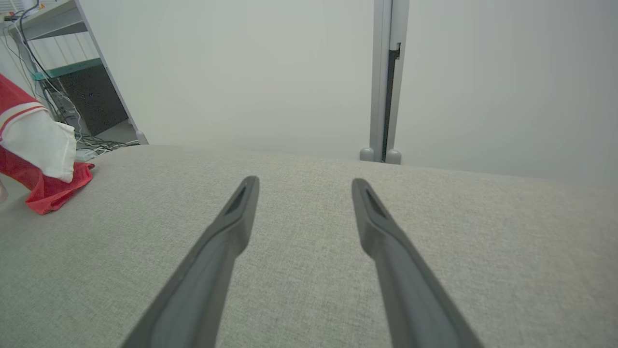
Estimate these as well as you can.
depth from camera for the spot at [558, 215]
23.8cm.
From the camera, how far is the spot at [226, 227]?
7.7cm.
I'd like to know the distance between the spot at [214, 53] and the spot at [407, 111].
56.0cm.
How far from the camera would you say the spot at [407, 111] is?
56.6cm.
